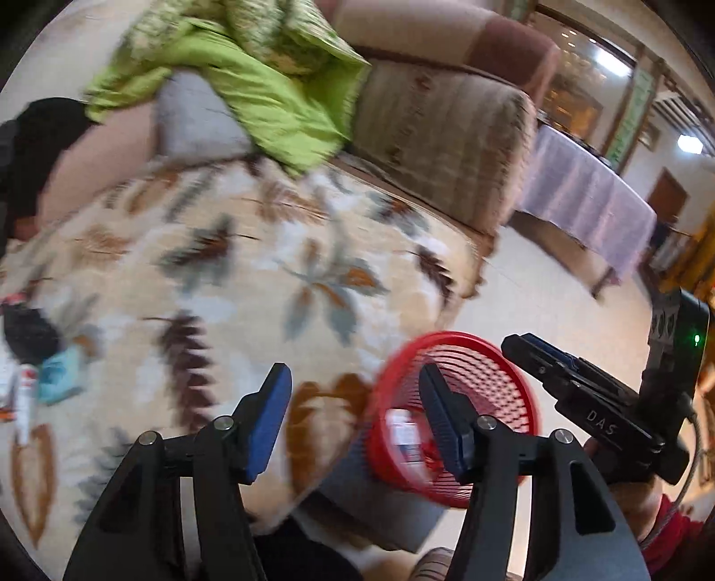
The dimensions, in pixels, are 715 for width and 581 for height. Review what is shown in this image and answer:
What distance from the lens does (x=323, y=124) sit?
588 millimetres

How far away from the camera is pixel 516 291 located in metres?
1.16

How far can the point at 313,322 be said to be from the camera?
29.8 centimetres

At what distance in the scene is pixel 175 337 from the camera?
0.24 metres

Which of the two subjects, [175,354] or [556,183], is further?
[556,183]

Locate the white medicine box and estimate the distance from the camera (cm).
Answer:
[400,431], 32.7 cm

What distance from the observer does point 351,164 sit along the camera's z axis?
0.64m

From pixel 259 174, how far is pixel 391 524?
66.7 cm

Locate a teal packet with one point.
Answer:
(58, 380)

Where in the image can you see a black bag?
[29,333]

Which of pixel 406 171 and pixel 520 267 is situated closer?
pixel 406 171

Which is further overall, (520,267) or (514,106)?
(520,267)

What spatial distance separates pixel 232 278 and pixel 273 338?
0.10 meters

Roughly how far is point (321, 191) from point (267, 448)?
487 millimetres

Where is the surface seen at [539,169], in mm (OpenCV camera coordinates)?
(1110, -782, 1260)

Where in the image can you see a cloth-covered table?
(590, 201)

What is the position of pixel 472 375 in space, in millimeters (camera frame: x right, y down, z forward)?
(160, 106, 344)

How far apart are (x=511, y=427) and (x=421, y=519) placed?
195 millimetres

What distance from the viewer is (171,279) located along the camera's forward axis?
293 millimetres

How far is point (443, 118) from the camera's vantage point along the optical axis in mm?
473

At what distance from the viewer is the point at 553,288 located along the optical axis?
1277 mm

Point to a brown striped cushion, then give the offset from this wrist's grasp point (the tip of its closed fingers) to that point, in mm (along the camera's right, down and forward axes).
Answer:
(438, 134), offset (175, -382, 361)

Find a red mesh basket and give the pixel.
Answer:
[487,358]
